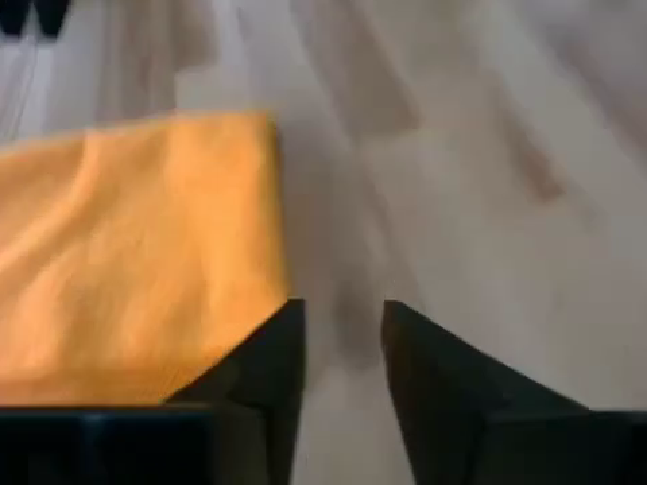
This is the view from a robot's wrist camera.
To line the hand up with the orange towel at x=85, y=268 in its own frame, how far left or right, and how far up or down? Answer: 12.2 cm left, 2.8 cm down
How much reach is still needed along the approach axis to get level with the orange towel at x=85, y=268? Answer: 10.0 cm
